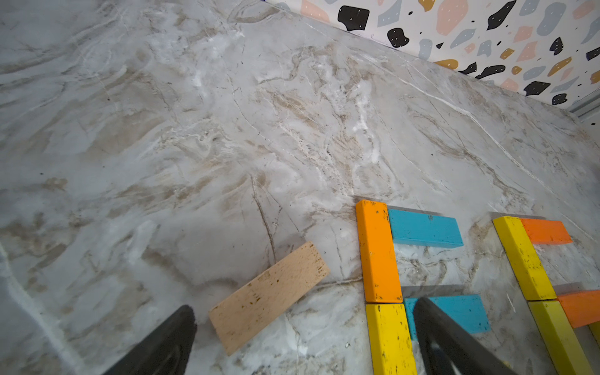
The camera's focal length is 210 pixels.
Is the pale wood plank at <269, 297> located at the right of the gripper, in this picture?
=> No.
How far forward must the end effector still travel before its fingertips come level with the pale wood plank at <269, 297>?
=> 1.6 inches.
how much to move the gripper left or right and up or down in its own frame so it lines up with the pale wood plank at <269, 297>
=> 0.8 inches left / 1.7 inches down.
